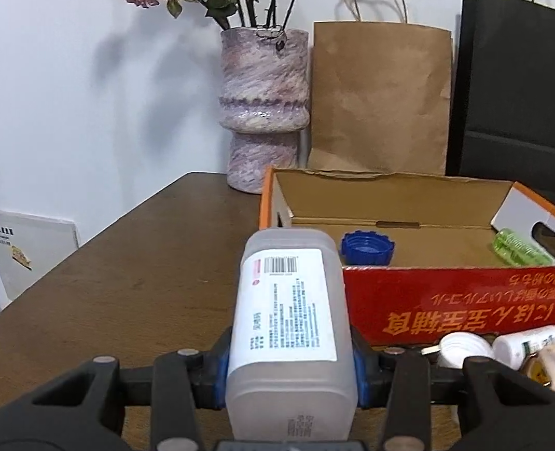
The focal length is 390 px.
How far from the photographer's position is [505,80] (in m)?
0.421

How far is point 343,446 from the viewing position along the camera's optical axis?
0.058 m

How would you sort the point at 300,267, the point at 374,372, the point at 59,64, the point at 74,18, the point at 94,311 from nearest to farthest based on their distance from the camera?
the point at 374,372, the point at 300,267, the point at 94,311, the point at 74,18, the point at 59,64

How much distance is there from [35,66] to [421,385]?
0.956 m

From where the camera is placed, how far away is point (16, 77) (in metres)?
0.733

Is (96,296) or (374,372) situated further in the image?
(96,296)

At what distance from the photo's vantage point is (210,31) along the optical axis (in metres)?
0.605

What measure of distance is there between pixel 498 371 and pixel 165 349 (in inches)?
9.27

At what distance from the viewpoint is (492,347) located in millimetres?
246

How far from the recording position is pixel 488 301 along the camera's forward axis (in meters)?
0.254

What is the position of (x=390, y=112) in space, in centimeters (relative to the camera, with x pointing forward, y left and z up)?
(51.7, -15.9, 16.1)

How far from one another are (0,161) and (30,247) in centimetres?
25.5

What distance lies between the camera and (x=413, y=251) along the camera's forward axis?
41.5 cm

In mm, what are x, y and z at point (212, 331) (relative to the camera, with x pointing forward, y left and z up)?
(288, 51, -81)

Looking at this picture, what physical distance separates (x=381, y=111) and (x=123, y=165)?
1.707ft

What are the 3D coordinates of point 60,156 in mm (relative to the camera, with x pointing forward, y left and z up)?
(785, 502, 162)

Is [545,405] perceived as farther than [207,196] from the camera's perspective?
No

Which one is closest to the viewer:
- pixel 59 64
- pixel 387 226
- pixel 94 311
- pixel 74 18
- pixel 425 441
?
pixel 425 441

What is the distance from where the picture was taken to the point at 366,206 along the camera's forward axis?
18.41 inches

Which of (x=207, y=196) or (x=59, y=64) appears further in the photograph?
(x=59, y=64)

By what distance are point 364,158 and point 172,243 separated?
0.300 metres

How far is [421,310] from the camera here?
0.256m

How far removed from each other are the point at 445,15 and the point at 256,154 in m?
0.370
